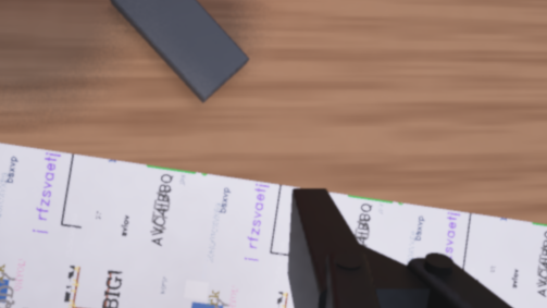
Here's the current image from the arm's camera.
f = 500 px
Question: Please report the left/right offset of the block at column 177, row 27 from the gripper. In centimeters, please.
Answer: Right by 1.4 centimeters.

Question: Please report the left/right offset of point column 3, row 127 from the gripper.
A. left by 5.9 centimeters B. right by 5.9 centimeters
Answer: A

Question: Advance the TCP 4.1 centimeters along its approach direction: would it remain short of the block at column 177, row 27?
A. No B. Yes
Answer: B

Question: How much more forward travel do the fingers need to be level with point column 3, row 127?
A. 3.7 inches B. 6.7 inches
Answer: A

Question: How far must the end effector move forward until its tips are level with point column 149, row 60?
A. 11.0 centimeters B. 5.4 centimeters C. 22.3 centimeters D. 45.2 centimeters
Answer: A

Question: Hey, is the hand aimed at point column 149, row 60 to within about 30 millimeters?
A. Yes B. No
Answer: A

